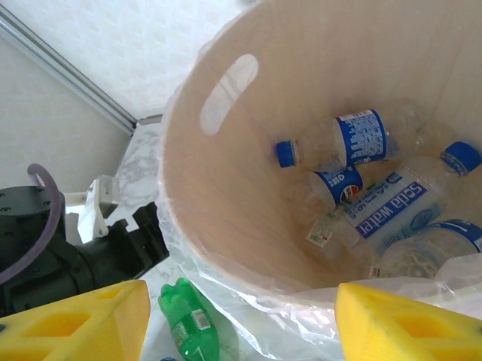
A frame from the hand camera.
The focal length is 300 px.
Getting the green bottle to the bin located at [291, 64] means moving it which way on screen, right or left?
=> Right
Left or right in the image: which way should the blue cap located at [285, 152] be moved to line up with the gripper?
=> Left
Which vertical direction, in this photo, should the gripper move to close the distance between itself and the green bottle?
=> Down
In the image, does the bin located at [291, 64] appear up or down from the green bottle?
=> Up
